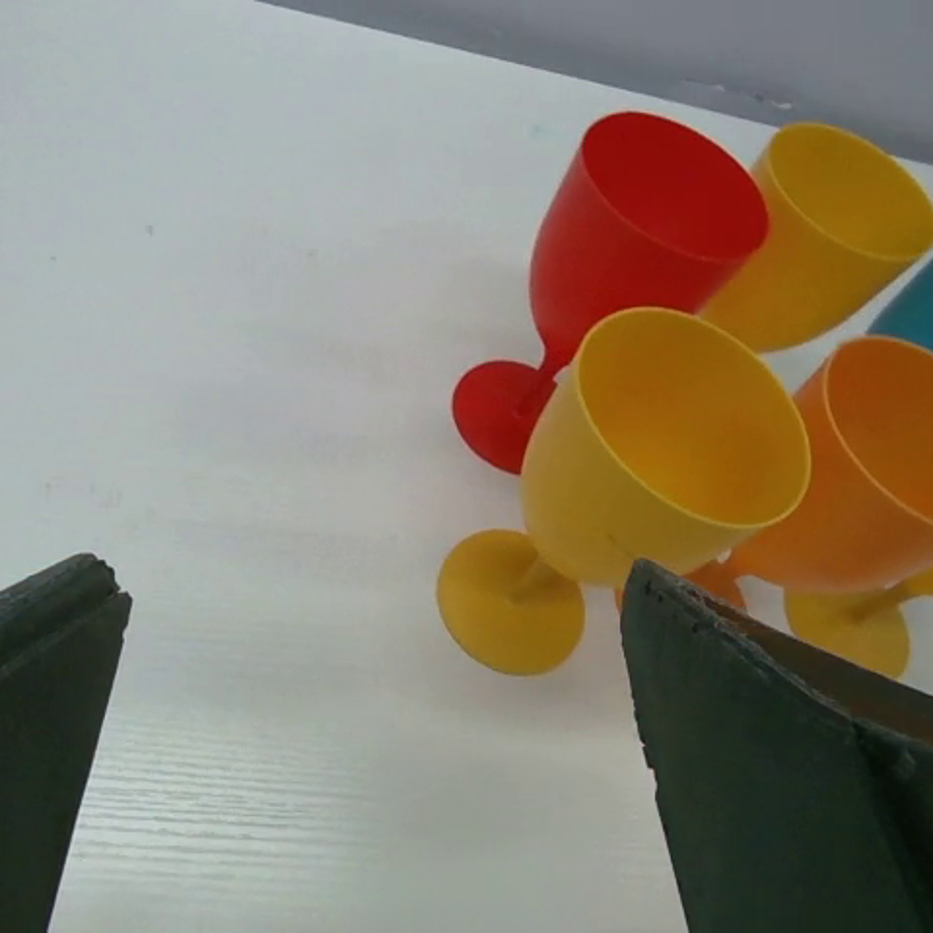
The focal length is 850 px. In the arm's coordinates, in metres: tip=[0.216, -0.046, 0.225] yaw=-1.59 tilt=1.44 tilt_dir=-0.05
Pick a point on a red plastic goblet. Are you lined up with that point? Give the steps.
Red plastic goblet: pixel (659, 257)
Spot straight below the gripper: (253, 800)
Error right in the image ≈ 0.118 m
Error up in the image ≈ 0.168 m
Image right, in the arm's axes = (cos(yaw), sin(yaw)) = (cos(-1.59), sin(-1.59)) = (-0.019, -1.000)
Image up, in the arm's axes = (-sin(yaw), cos(yaw)) = (1.000, -0.019)
Move = error right * image right + error up * image up = 0.118 * (-0.019, -1.000) + 0.168 * (1.000, -0.019) = (0.166, -0.121) m
Target = tip + move = (0.216, -0.046) + (0.166, -0.121) = (0.382, -0.167) m
Length of the move = sqrt(0.166^2 + (-0.121)^2) = 0.205 m
Lined up (within 0.02 m)? 0.205 >= 0.02, so no
